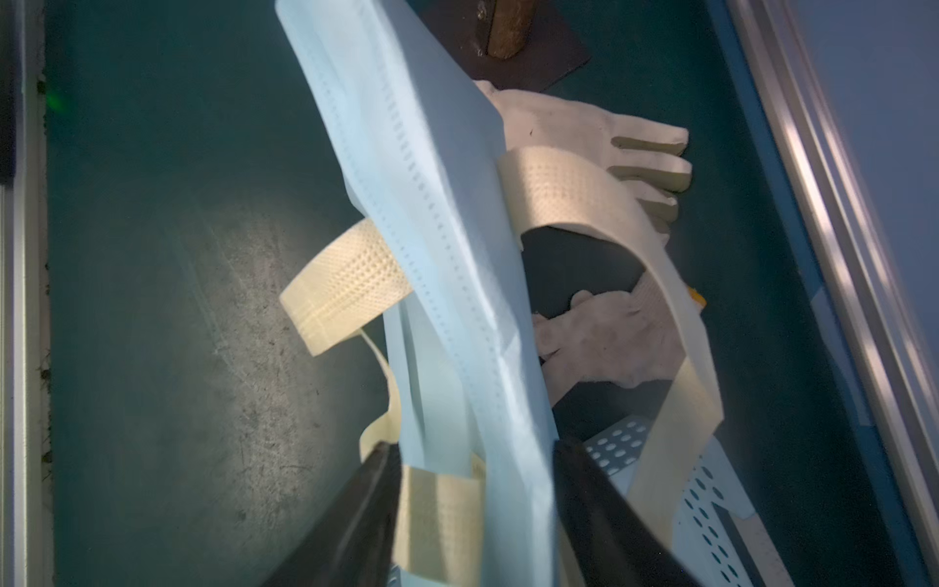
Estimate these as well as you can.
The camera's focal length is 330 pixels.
**Question:** How does the arm need to move the fingertips, in the gripper frame, to reach the brown trunk? In centimeters, please.
**Answer:** right 3.9; up 13.2; forward 35.1

